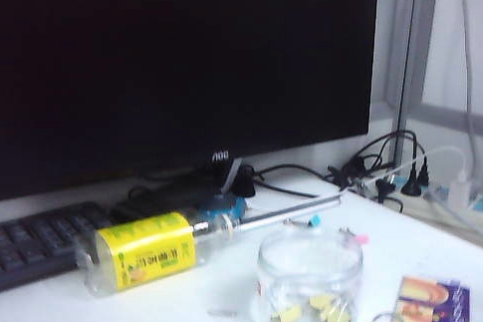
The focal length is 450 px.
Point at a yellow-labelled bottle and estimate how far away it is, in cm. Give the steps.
Location: (122, 256)
Edge pixels: (81, 268), (236, 224)
Span in the image = √((236 − 81)² + (268 − 224)²) = 161 px
Actual span ≈ 16.9 cm
Depth = focal length × actual span / span in the image = 450 × 16.9 / 161 = 47.2 cm
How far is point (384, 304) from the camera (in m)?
0.46
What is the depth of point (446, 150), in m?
0.88
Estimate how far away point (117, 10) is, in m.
0.46
